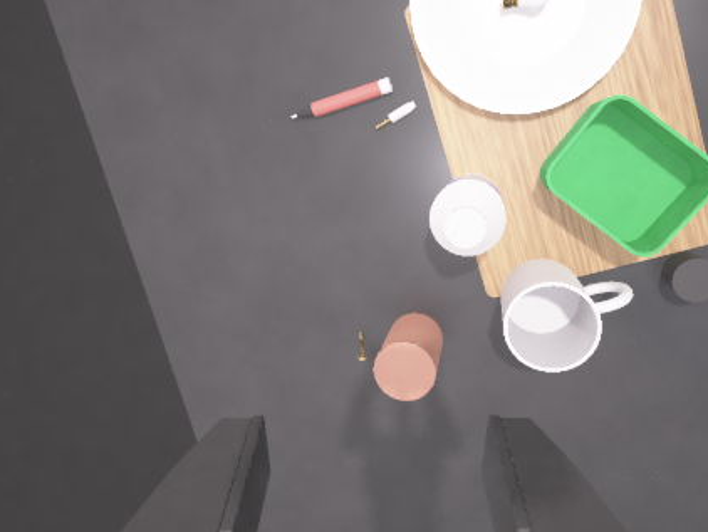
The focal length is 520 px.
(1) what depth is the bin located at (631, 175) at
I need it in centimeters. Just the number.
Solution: 47.8
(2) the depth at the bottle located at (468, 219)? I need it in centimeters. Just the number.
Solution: 37.2
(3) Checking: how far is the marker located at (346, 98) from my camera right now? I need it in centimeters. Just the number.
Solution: 51.8
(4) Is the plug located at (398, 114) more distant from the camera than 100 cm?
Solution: No
